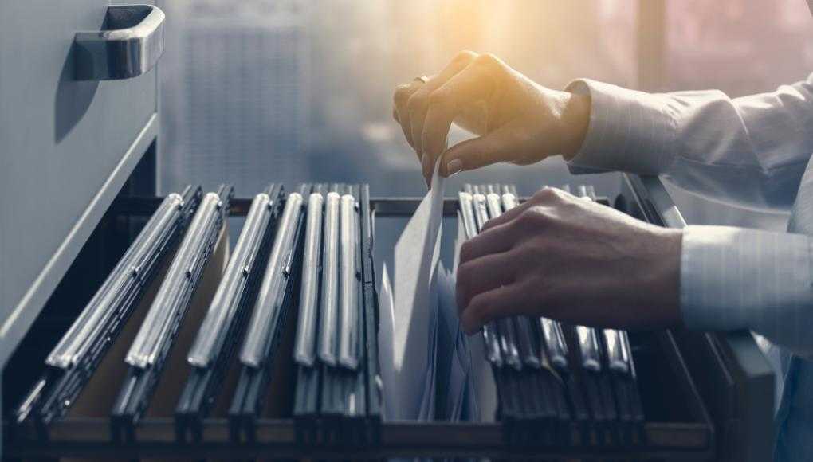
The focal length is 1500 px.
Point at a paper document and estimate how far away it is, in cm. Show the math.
Position in the image: (416, 303)
Opposite edges: (406, 418), (436, 165)
Span in the image = sqrt((436 - 406)^2 + (418 - 165)^2) = 255 px
Real span ≈ 21.9 cm
Distance from the camera = focal length * real span / span in the image = 1500 * 21.9 / 255 = 128.8 cm
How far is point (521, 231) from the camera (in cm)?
131.4
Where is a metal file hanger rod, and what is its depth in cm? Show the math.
Position in the image: (348, 285)
Opposite edges: (348, 194), (351, 369)
Span in the image = sqrt((351 - 348)^2 + (369 - 194)^2) = 175 px
Real span ≈ 15.5 cm
Distance from the camera = focal length * real span / span in the image = 1500 * 15.5 / 175 = 132.9 cm
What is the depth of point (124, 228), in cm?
167.8
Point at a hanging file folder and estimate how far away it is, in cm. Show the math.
Position in the image: (166, 314)
Opposite edges: (115, 436), (222, 187)
Span in the image = sqrt((222 - 115)^2 + (436 - 187)^2) = 271 px
Real span ≈ 22.8 cm
Distance from the camera = focal length * real span / span in the image = 1500 * 22.8 / 271 = 126.2 cm
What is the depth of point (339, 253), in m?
1.425
